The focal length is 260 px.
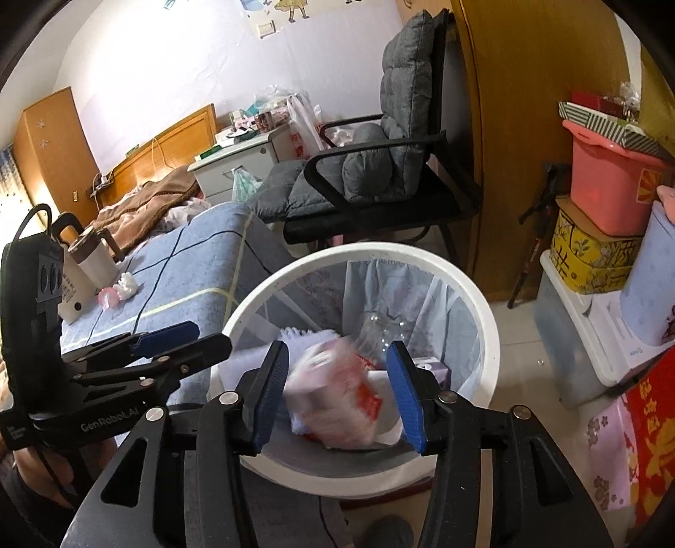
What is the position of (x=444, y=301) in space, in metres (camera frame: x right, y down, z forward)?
(0.106, 0.018, 0.236)

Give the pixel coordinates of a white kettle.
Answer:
(85, 274)

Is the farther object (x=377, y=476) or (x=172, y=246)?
(x=172, y=246)

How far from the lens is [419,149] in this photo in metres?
0.459

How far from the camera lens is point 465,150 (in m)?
0.495

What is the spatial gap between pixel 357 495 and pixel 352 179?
20.86 inches

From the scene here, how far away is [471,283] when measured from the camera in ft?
0.670

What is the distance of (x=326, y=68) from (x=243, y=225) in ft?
3.462

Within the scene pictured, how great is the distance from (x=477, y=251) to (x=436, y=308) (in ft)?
1.609

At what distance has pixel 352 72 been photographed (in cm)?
93.5

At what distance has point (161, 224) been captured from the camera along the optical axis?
81.4 centimetres

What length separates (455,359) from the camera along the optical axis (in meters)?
0.241

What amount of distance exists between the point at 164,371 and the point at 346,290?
0.741ft

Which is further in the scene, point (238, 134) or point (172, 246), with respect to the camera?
point (238, 134)

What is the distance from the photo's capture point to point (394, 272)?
0.905 feet

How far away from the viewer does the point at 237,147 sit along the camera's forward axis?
0.843 meters

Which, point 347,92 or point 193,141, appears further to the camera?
point 193,141

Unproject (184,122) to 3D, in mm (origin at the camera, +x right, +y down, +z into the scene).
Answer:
(-858, -915, 1084)
